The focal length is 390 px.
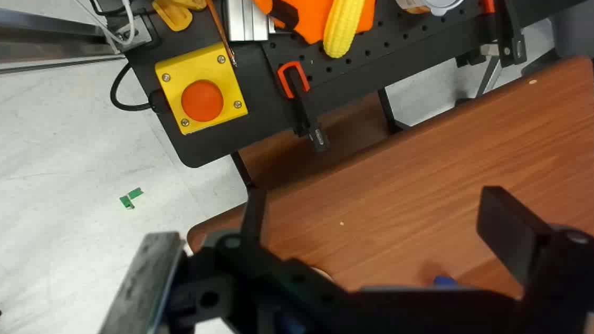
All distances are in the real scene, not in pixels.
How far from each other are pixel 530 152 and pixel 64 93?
1.16m

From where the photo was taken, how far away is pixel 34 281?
1.28 m

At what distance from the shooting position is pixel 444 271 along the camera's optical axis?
0.60m

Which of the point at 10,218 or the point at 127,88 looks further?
the point at 10,218

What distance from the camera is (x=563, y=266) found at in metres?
0.09

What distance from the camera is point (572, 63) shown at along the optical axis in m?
0.53

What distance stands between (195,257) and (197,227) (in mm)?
403

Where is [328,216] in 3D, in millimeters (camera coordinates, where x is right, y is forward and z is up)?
(43, 519, -66)

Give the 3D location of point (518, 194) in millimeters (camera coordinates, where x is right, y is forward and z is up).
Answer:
(337, 581, -43)

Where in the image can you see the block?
[445, 280]

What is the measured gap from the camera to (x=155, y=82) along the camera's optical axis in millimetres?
435

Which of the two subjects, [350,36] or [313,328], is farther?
[350,36]

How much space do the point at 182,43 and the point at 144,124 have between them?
834mm

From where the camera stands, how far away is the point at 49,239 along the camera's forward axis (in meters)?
1.24

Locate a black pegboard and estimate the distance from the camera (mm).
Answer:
(369, 70), 477 mm

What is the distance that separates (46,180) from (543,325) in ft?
4.49

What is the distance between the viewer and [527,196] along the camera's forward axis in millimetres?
586

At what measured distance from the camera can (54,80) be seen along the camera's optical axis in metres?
1.10

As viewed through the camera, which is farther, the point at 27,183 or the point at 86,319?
the point at 86,319
